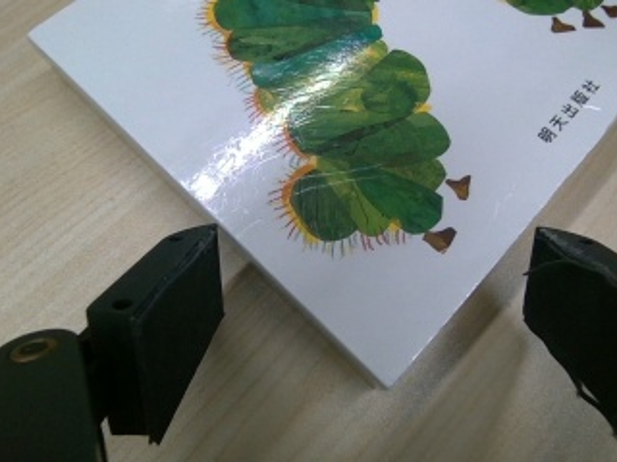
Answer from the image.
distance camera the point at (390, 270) In camera coordinates, the point at (390, 270) has a depth of 88 mm.
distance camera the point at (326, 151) In camera coordinates, the point at (326, 151) has a depth of 96 mm.
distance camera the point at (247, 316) In camera coordinates, the point at (247, 316) has a depth of 106 mm.
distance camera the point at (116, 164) In camera coordinates, the point at (116, 164) has a depth of 122 mm.
